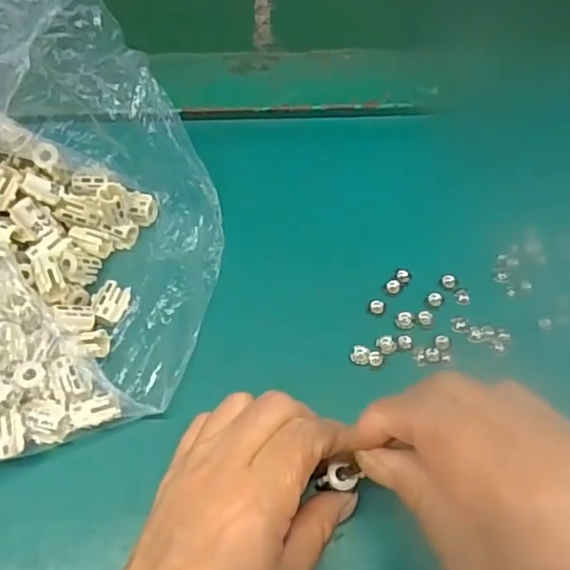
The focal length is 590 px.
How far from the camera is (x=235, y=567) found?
0.667 feet

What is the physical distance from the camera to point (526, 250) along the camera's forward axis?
0.34m

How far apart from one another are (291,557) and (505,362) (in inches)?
6.04

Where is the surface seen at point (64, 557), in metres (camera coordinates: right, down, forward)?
(-0.098, 0.121, 0.260)

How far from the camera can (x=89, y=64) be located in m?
0.29

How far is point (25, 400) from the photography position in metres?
0.28

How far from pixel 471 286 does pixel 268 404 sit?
14.7 cm

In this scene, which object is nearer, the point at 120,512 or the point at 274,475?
the point at 274,475

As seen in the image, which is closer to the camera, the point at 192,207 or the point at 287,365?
the point at 287,365

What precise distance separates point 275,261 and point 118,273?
3.52 inches

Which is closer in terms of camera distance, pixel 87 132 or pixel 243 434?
pixel 243 434

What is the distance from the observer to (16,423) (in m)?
0.27

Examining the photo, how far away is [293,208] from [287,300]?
0.07 metres

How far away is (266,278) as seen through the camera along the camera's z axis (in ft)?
1.07

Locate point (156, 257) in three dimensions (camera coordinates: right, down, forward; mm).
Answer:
(-73, -16, 334)

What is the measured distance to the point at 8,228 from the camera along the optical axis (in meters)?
0.30

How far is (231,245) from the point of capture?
33.2 cm

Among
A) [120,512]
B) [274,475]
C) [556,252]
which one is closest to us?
[274,475]

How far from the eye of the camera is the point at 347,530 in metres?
0.27

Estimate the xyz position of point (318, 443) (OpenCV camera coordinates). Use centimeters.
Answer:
(1.3, 6.2, 22.9)

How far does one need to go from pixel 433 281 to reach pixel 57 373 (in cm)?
20.4

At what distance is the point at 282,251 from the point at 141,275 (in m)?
0.08

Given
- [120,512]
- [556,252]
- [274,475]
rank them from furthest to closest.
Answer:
[556,252] → [120,512] → [274,475]
